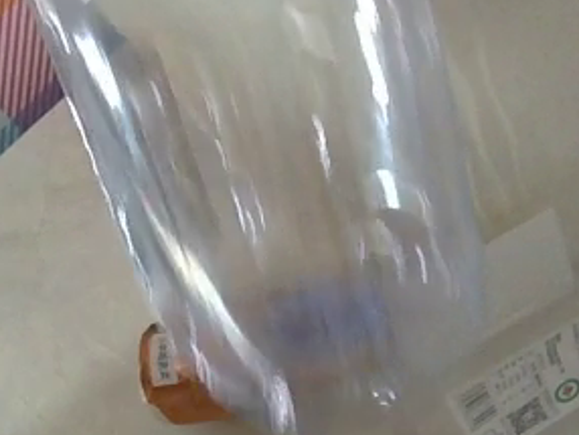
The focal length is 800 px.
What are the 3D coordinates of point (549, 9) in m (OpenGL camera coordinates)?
(0.091, 0.074, -0.290)

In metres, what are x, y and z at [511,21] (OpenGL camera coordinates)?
(0.076, 0.069, -0.284)

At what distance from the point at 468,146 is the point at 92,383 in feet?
0.97

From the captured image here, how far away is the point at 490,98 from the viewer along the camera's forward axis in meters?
0.30

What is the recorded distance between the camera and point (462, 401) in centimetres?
33.4

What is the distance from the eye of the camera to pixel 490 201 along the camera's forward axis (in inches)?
13.97

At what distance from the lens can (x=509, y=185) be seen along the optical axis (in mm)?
348

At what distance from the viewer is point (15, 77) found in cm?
73.5

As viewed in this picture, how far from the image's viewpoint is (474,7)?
272 mm

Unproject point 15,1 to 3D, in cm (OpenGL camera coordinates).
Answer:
(-25.3, 20.0, -70.0)

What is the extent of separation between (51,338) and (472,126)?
1.127 ft

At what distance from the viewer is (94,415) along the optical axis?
485 millimetres

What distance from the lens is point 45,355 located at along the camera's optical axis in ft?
1.74

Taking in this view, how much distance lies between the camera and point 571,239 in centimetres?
37.7
